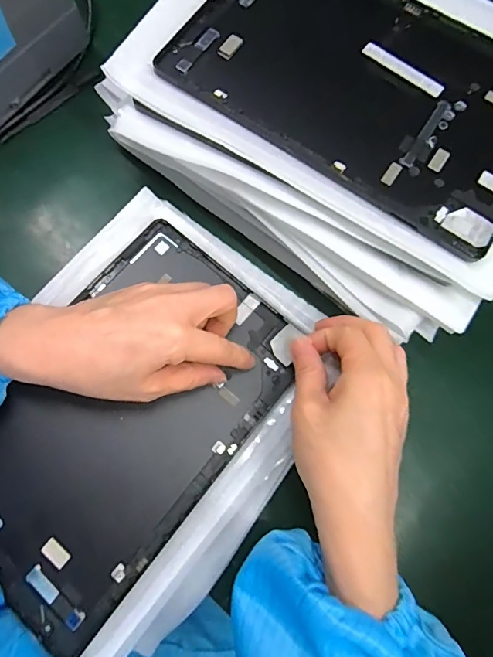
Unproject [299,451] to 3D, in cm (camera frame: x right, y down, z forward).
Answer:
(2.9, 6.8, 26.5)

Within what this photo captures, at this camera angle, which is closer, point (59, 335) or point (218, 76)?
point (59, 335)

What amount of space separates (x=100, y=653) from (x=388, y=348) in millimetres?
250

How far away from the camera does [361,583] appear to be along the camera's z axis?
0.800ft

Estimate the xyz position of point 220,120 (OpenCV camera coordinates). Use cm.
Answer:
(-1.7, -13.9, 27.7)

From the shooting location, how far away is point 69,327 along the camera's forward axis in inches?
9.91

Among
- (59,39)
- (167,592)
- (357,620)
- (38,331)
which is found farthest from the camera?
(59,39)

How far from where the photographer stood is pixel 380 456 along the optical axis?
25.2 cm

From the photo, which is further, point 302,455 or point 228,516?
point 228,516

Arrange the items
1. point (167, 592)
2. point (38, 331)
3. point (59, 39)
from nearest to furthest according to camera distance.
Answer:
point (38, 331) → point (167, 592) → point (59, 39)

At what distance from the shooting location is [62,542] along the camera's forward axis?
0.913 ft

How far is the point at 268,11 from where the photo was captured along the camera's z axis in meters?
0.30

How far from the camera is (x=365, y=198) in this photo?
27.8cm

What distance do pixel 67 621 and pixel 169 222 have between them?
265 mm

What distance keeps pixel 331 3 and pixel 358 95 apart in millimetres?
79

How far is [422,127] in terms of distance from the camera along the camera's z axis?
29.0 centimetres

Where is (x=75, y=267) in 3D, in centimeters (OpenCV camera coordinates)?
(-12.8, -4.6, 31.2)

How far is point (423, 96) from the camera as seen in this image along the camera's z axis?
297 mm

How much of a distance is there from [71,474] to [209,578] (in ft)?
0.36

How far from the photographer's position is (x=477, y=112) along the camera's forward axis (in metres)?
0.30

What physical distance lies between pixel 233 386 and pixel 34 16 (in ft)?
1.04

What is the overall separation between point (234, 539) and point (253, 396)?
9.0cm

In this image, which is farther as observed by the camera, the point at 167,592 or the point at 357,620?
the point at 167,592
